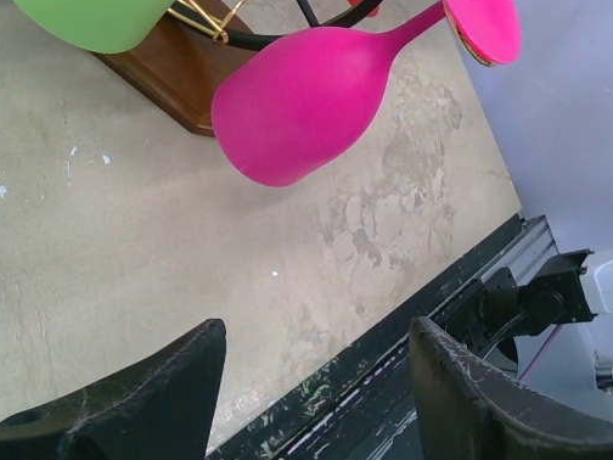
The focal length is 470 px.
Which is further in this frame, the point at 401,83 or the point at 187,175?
the point at 401,83

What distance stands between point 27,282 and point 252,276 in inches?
6.56

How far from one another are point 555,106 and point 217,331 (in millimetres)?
768

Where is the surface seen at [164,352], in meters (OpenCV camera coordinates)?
(-0.033, 0.029, 0.113)

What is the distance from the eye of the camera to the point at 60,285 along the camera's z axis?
0.320 metres

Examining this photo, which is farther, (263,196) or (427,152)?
(427,152)

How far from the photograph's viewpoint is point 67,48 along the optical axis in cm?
36.7

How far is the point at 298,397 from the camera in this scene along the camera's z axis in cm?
41.2

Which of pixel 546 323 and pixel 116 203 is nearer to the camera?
pixel 116 203

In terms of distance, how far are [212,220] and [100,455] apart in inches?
13.34

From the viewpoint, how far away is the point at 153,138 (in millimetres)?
391

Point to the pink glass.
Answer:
(301,99)

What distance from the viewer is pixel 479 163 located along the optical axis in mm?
726

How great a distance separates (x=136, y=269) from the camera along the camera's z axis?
354 millimetres

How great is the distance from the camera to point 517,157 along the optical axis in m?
0.804

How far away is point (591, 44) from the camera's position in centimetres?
67.3

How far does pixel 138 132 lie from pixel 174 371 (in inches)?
12.56

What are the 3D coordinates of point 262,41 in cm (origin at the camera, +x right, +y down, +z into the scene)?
(-3.6, -15.4, 39.6)
